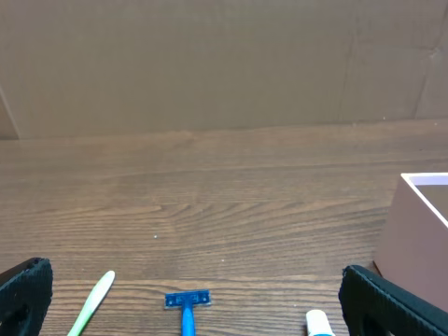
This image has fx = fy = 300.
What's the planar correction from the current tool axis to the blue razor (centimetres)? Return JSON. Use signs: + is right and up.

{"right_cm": 0.2, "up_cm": -15.1}

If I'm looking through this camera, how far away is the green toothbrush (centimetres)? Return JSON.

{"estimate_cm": 28.9}

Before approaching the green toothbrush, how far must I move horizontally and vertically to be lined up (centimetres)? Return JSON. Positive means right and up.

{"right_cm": -9.1, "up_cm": -16.0}

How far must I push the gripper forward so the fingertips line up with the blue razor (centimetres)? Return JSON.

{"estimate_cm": 12.2}

